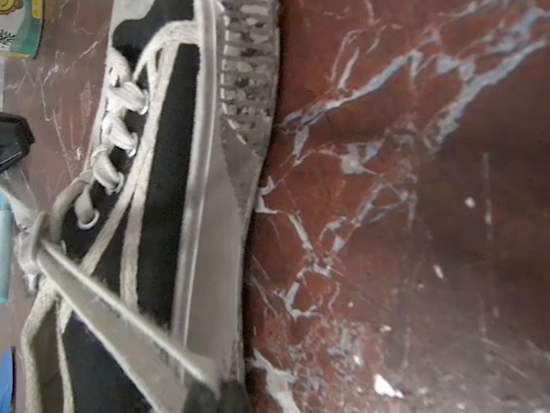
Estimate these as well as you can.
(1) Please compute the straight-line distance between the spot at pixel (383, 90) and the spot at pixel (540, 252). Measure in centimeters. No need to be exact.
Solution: ~5 cm.
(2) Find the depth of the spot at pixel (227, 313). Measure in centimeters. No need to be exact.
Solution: ~17 cm.
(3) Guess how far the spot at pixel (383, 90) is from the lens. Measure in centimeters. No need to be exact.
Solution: ~13 cm.
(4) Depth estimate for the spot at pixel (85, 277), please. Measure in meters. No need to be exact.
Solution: ~0.14 m.
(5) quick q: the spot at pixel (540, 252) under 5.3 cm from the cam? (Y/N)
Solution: N.
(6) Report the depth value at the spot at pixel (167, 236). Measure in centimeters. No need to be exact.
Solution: ~15 cm.
